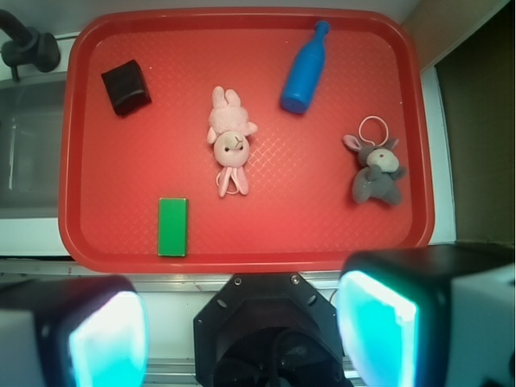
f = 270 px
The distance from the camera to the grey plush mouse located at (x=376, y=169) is 10.6 inches.
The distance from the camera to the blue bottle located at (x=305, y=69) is 11.3 inches.
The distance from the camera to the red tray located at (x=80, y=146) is 11.6 inches.
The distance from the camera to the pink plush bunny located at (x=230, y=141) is 11.0 inches.
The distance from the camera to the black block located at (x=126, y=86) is 11.5 inches.
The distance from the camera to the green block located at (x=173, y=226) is 11.1 inches.
